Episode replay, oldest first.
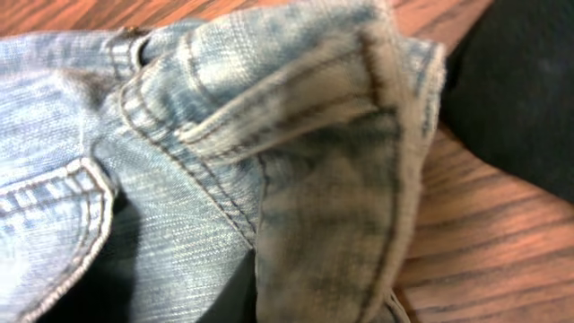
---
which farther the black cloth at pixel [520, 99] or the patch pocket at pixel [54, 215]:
the patch pocket
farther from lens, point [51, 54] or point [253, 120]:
point [51, 54]
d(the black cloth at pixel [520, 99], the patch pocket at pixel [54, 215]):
17.5 centimeters
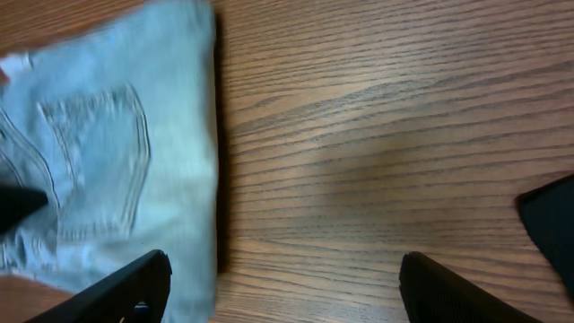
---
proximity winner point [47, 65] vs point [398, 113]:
point [398, 113]
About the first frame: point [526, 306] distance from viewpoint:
9.1 centimeters
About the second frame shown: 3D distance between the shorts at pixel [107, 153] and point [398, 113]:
25.4 centimeters
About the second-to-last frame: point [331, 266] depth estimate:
8.1 centimeters
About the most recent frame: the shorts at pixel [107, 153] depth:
26.7 centimeters
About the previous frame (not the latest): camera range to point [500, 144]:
8.8 centimeters
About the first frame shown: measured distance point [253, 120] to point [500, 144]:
7.6 centimeters
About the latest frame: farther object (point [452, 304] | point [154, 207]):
point [154, 207]
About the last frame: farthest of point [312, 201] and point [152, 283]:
point [312, 201]
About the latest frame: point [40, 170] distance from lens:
30.2 centimeters
